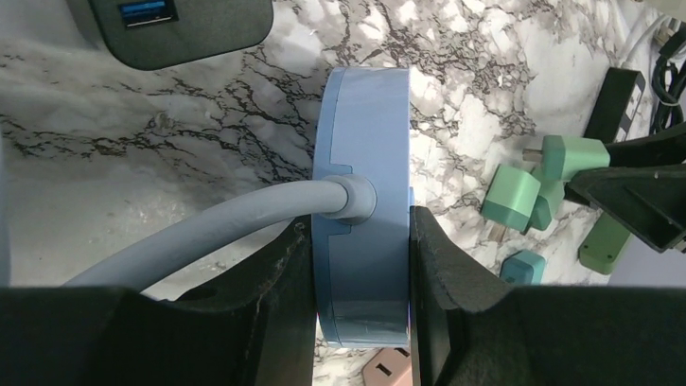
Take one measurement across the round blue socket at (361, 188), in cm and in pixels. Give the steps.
Physical size ≈ 9.2 cm
Edge pixels: (361, 68), (361, 346)
Size in the image = 346 - 68 = 278 px
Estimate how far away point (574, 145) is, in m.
0.322
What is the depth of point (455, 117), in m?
0.273
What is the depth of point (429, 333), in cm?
7.1
